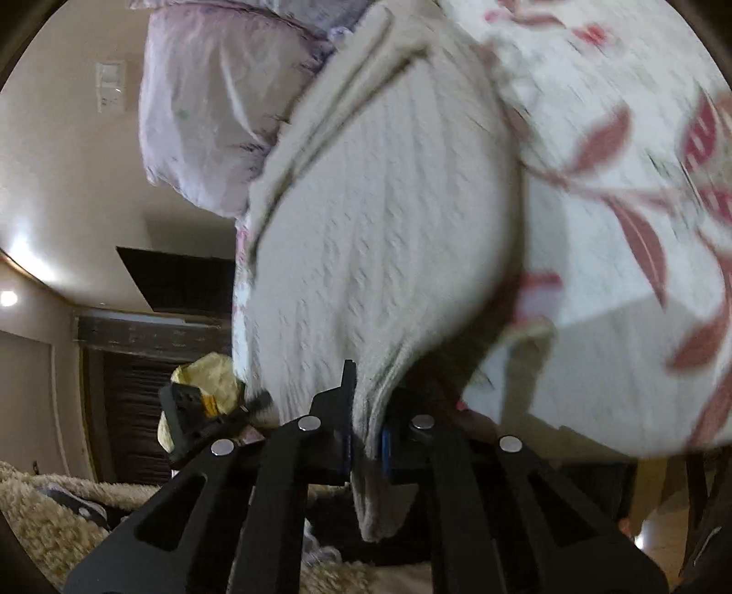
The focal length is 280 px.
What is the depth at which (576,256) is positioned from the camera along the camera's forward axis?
8.4 cm

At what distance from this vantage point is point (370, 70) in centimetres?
18.0

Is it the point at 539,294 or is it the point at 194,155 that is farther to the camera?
the point at 194,155

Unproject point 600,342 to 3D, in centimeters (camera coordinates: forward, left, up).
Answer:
(7.5, -8.7, -1.5)

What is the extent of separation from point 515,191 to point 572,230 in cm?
3.1

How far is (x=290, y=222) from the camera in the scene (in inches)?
12.73

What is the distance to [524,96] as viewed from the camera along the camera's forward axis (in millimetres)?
85

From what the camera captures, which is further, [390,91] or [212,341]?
[212,341]

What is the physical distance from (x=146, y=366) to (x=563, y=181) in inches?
155.70

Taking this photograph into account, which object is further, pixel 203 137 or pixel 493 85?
pixel 203 137

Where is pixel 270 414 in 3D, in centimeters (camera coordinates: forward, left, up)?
(34.7, 12.6, -15.4)

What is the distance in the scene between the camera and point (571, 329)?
3.40 inches

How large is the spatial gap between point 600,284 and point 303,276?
0.252 m

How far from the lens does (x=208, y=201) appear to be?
569mm

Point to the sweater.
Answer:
(380,220)

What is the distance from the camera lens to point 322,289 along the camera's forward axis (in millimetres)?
240

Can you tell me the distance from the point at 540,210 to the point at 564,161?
0.024 meters

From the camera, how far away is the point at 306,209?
0.933 feet
